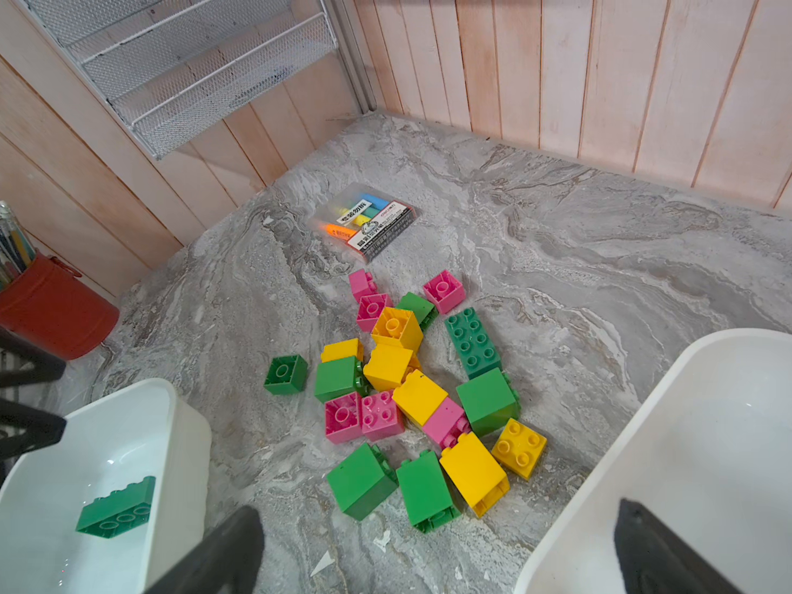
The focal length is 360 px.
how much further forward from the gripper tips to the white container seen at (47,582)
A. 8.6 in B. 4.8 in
B. 4.8 in
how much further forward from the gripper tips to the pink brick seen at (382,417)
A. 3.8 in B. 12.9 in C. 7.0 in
C. 7.0 in
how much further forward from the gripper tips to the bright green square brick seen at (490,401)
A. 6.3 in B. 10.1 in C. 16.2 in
A. 6.3 in
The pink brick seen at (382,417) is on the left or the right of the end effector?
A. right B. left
B. left
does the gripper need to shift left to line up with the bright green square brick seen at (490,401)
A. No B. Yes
A. No
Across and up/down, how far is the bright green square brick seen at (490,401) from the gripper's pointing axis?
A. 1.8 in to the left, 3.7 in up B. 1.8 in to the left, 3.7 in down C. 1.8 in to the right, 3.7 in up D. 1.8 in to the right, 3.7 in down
D. 1.8 in to the right, 3.7 in down
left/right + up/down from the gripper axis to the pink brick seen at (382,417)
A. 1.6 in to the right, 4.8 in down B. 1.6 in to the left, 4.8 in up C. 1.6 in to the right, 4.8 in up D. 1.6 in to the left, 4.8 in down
D. 1.6 in to the left, 4.8 in down
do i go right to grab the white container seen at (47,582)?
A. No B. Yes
A. No
